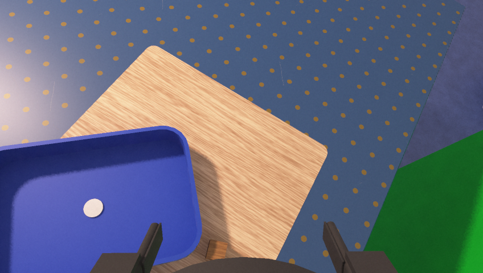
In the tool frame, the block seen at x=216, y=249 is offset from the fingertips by 3.4 cm to the left, 18.0 cm down and 22.1 cm forward.
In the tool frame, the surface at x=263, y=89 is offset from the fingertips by 3.8 cm to the right, 0.1 cm up and 42.1 cm forward.
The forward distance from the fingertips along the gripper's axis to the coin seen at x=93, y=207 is 25.0 cm.
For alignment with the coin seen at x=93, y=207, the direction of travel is left.
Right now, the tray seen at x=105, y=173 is 35.8 cm from the gripper tips.
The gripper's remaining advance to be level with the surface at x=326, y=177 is 33.2 cm.
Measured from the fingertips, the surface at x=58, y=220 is 36.8 cm away.
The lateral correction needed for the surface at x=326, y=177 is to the right.
